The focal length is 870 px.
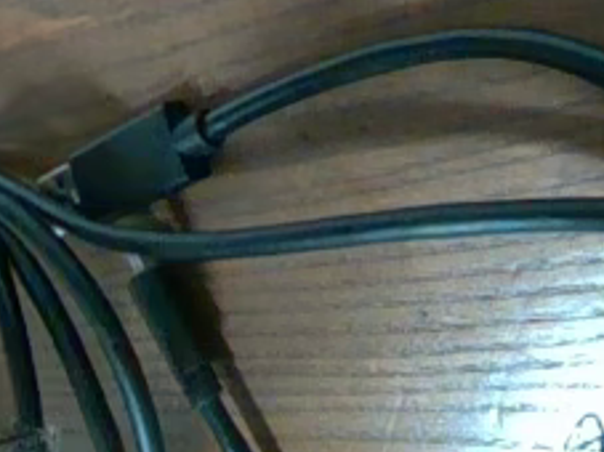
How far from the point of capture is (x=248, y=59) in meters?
0.145

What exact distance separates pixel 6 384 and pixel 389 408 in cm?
9.6

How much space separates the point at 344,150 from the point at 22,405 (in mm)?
97

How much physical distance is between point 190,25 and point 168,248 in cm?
3.9

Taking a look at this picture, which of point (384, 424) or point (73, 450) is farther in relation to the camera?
point (73, 450)

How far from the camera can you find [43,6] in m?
0.166

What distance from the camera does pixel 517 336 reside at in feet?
0.428

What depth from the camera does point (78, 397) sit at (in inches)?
6.70

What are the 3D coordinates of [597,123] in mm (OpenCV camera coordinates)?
(41, -14, 118)

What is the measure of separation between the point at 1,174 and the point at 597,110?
117 mm

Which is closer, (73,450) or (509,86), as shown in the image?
(509,86)

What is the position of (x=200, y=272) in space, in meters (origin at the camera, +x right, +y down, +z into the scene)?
(-0.018, 0.008, 0.160)

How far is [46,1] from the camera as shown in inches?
6.53

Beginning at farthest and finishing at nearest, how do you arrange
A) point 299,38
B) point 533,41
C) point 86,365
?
point 86,365 → point 299,38 → point 533,41

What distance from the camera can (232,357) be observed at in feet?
0.527

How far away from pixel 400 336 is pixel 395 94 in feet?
0.129

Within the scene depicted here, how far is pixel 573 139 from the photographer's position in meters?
0.120

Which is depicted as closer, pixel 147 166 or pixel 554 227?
pixel 554 227

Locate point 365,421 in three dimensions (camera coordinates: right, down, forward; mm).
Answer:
(11, 33, 148)

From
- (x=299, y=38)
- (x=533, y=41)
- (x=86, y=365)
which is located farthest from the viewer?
(x=86, y=365)

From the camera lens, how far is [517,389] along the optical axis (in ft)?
0.434

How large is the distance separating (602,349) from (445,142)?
38 mm

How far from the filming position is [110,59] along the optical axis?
161 mm
